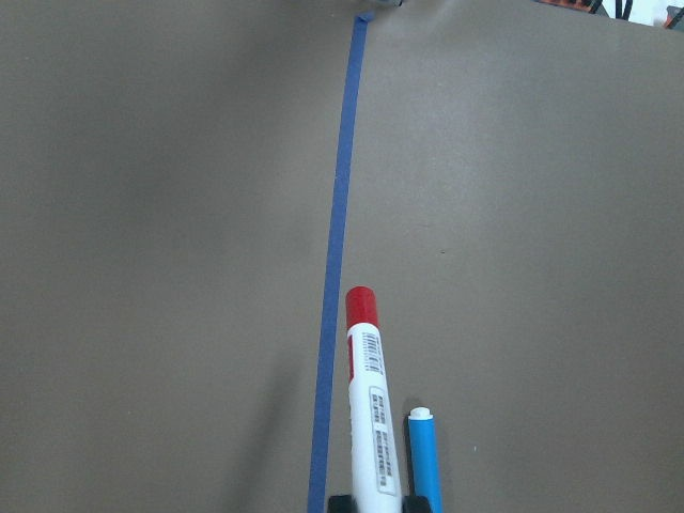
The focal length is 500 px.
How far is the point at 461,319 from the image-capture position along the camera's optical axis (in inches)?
13.00

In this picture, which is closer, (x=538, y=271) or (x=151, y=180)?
(x=151, y=180)

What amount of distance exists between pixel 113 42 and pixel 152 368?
0.723ft

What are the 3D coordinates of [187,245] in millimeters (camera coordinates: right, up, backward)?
(-98, 9, -315)

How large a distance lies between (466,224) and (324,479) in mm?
189

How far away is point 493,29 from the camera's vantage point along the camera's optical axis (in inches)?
14.92

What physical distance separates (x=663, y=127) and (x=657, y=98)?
24 millimetres

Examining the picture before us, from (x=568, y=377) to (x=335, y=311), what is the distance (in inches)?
6.41

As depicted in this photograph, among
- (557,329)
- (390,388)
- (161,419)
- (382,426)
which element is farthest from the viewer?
(557,329)

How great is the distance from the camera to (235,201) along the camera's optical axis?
12.81 inches

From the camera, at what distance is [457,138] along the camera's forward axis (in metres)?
0.357

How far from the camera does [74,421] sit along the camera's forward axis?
28.6cm

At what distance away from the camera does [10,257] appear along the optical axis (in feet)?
0.984

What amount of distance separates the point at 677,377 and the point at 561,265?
111 mm

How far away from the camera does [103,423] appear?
0.944ft

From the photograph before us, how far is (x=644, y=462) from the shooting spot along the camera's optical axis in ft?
1.073

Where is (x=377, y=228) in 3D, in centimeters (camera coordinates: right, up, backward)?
(2.4, 2.1, -33.5)

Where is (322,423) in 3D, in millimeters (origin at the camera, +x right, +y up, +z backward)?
(-12, -101, -304)

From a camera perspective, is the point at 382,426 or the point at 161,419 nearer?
the point at 382,426

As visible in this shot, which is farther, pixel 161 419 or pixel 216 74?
pixel 216 74

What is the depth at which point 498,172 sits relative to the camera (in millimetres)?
356

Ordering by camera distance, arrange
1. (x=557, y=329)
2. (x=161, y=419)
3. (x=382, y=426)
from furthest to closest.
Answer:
(x=557, y=329) > (x=161, y=419) > (x=382, y=426)

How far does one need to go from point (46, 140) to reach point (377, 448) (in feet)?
0.953
